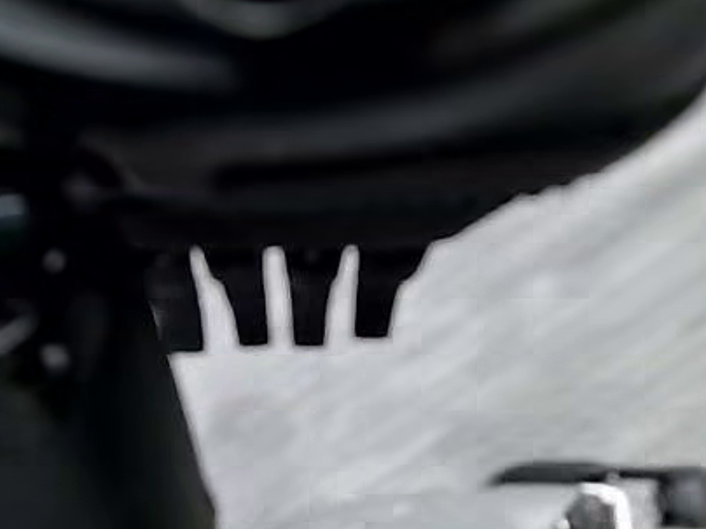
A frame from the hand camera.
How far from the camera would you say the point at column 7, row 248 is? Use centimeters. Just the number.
6.1

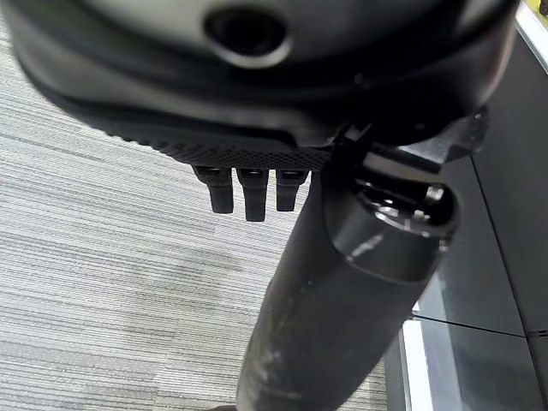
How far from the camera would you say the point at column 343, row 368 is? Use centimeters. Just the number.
9.0

